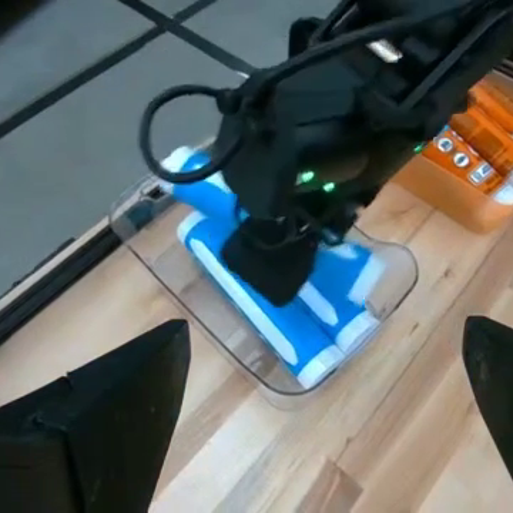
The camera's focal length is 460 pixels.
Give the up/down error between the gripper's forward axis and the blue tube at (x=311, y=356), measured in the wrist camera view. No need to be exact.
Nudge it 16 centimeters down.
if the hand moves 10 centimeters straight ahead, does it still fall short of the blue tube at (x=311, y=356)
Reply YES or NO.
YES
